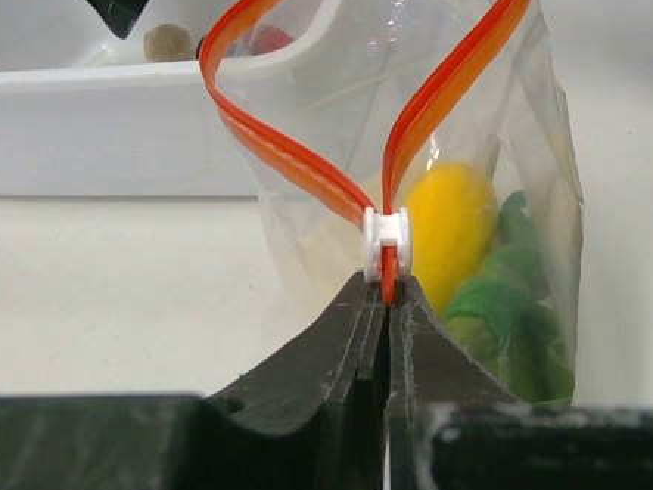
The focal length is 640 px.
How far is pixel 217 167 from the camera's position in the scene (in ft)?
1.633

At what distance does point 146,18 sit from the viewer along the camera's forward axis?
0.736 m

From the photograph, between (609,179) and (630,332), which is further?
(609,179)

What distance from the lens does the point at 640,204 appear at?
426 millimetres

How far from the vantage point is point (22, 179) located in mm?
575

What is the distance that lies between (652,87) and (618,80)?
0.029 m

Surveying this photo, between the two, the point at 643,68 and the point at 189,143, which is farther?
the point at 643,68

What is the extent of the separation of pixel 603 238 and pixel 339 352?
368mm

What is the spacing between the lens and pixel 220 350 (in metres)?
0.440

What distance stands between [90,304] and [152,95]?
0.545 feet

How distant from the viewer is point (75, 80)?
0.433m

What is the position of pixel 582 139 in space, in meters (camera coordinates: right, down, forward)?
(0.203, -0.083, 0.481)

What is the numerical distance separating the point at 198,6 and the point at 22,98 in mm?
293

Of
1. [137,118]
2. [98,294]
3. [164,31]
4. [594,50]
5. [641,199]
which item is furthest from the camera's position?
[164,31]

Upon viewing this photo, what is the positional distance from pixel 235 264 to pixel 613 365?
10.77 inches

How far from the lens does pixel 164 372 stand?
0.440 meters

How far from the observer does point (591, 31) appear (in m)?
0.573

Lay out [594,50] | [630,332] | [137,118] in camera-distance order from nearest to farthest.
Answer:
[630,332] → [137,118] → [594,50]

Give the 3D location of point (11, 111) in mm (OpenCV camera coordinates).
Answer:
(-226, -97, 489)

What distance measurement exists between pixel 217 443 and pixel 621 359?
0.366 metres

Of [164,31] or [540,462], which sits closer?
[540,462]

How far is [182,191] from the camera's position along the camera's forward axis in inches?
21.09

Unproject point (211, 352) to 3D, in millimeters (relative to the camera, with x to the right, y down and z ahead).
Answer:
(-74, 70, 440)
